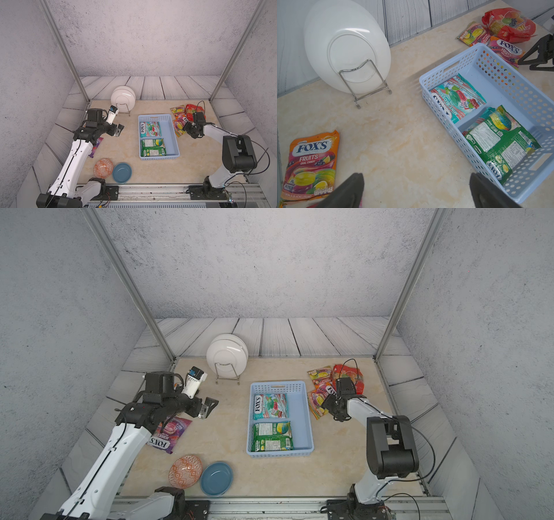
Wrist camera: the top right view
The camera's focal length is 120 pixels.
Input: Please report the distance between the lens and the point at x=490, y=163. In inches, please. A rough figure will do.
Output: 11 inches
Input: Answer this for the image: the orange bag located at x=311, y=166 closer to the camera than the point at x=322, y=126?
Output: Yes
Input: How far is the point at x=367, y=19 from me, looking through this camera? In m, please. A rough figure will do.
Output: 0.28 metres
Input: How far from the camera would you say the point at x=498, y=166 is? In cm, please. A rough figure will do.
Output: 27 centimetres
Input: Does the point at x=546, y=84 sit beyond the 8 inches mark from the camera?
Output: Yes
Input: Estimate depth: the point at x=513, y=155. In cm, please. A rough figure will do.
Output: 28 centimetres
